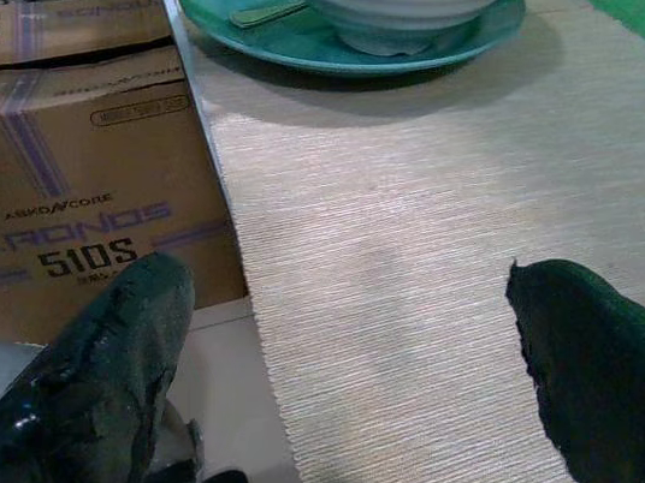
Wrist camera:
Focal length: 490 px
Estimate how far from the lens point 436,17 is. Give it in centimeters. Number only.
27.0
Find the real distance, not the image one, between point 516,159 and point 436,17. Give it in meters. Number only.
0.091
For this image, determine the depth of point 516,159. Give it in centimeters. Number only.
26.2
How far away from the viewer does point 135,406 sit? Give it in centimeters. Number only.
7.2
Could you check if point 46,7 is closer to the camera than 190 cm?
yes
